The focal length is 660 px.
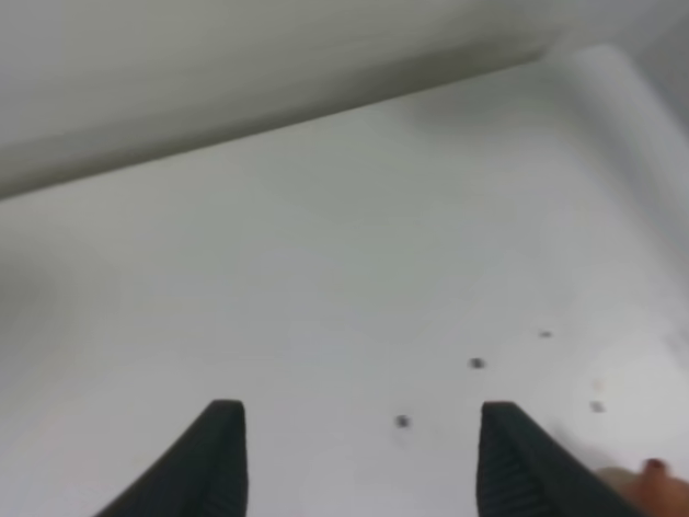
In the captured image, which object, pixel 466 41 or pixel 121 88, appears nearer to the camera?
pixel 121 88

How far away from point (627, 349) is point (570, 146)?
16.8cm

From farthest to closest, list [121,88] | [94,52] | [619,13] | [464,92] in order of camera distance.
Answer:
[619,13] > [464,92] > [121,88] > [94,52]

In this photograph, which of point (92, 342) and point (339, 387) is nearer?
point (92, 342)

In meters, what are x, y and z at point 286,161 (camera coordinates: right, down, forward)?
(-0.033, -0.055, 0.378)

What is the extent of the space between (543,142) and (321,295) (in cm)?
25.7

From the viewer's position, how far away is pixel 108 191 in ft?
1.043

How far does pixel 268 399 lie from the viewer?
1.031ft

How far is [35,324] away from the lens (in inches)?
10.90

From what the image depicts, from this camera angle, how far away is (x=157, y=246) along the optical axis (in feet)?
1.042

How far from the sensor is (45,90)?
0.335m

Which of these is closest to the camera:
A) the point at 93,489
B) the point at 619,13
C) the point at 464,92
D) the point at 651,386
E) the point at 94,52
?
the point at 93,489

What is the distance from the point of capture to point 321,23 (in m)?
0.406

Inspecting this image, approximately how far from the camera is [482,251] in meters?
0.428

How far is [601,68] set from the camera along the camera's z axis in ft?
2.004

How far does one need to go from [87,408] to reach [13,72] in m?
0.163

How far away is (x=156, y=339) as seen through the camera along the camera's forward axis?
0.979 ft

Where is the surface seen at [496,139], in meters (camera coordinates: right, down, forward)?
(0.111, -0.087, 0.487)

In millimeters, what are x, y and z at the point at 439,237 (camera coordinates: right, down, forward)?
(59, -13, 413)

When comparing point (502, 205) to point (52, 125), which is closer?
point (52, 125)

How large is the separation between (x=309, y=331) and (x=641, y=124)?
1.365 ft

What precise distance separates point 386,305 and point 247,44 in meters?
0.171

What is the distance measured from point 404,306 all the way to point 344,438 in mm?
86
